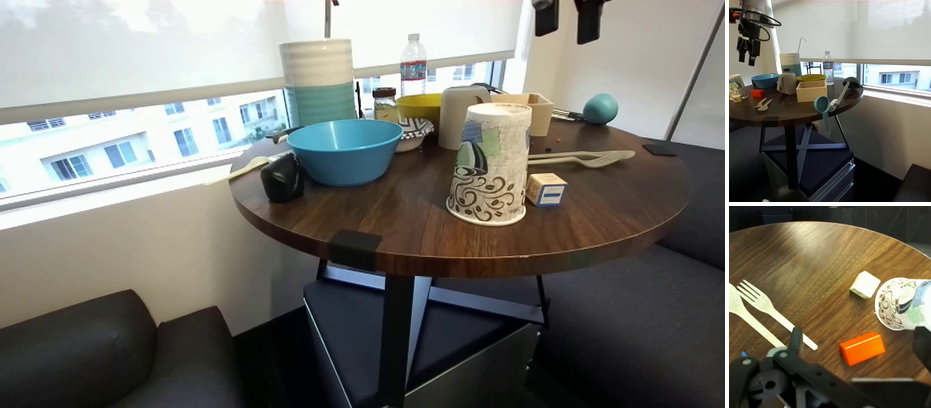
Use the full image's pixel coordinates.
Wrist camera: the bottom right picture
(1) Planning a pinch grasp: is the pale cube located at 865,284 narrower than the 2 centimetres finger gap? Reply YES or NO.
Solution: NO
